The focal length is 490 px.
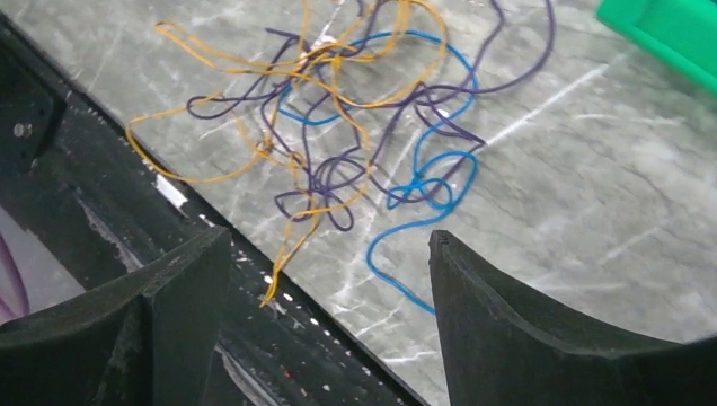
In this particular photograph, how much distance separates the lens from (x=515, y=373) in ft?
0.24

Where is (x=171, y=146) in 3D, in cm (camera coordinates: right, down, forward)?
(-12.8, -3.9, 32.9)

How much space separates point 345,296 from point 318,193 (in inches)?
2.46

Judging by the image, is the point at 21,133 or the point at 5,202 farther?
the point at 5,202

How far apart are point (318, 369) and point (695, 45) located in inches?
9.87

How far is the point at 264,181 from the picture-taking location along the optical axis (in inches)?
11.97

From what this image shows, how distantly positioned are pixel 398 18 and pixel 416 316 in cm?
16.3

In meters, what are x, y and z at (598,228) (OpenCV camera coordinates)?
(0.114, 0.012, 0.236)

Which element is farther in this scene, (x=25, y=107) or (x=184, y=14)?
(x=25, y=107)

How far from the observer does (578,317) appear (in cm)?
8.2

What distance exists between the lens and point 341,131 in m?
0.28

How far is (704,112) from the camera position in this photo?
21.5 cm

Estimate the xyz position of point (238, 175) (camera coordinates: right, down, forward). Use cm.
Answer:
(-7.7, -1.8, 31.1)

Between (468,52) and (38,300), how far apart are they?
38.3cm

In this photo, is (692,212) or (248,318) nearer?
(692,212)

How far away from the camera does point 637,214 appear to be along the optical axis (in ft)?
0.75

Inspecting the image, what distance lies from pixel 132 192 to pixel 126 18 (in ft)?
0.40

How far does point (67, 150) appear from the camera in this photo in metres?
0.37

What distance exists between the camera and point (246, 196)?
31.0 cm

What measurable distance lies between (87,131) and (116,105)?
3.4 centimetres

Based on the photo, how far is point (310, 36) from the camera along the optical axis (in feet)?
0.92

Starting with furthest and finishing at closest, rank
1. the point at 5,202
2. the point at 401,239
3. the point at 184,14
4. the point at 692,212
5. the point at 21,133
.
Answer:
the point at 5,202 → the point at 21,133 → the point at 184,14 → the point at 401,239 → the point at 692,212

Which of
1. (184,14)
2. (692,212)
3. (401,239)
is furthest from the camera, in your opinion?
(184,14)
